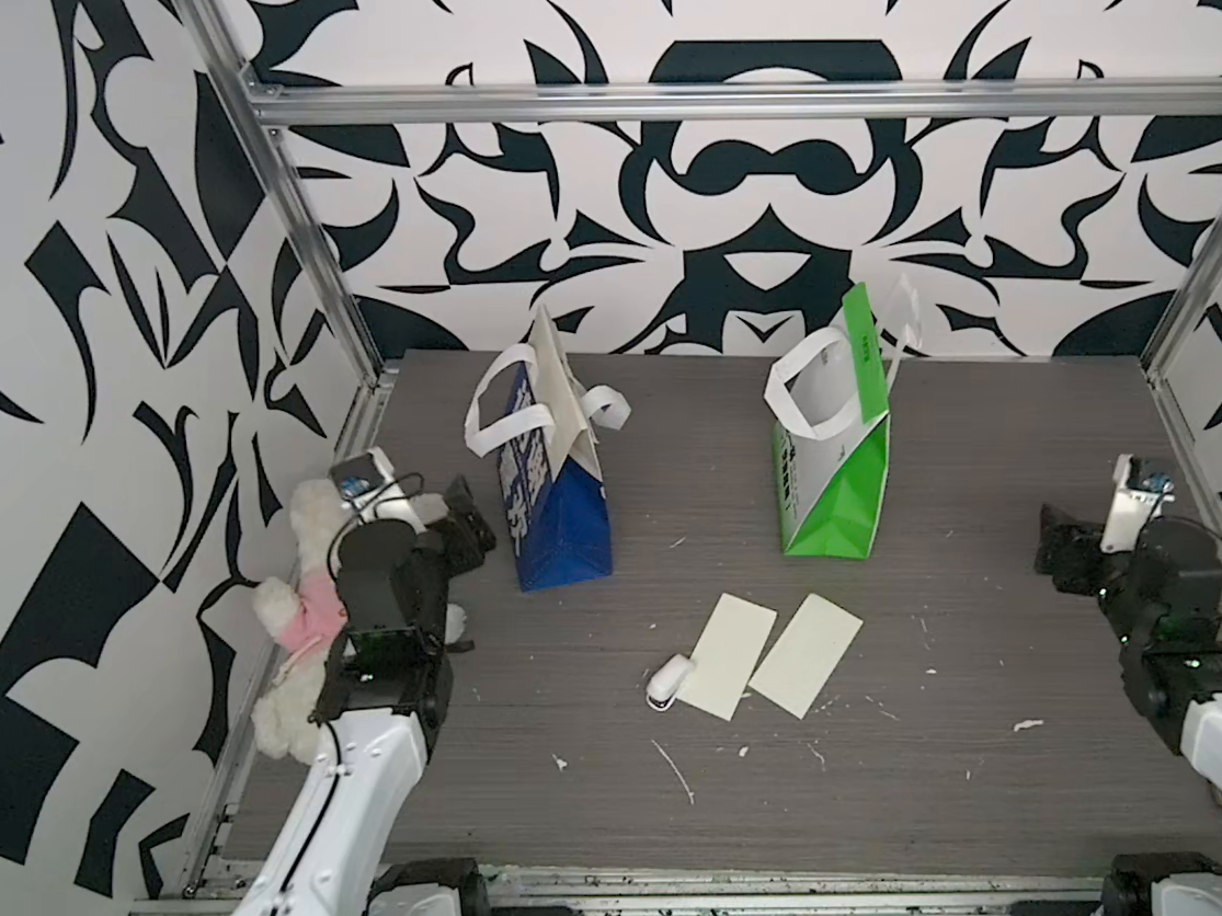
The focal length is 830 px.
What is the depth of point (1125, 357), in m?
1.274
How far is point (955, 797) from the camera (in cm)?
84.6
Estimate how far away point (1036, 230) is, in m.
1.113
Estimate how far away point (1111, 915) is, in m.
0.686
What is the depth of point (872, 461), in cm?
88.7
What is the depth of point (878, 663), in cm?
93.0
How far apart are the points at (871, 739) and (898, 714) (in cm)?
3.8
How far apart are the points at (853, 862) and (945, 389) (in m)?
0.672
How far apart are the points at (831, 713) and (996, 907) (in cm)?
23.5
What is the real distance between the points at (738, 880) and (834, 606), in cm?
31.0
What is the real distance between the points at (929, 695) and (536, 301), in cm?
74.6
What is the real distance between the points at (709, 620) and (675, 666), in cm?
8.0
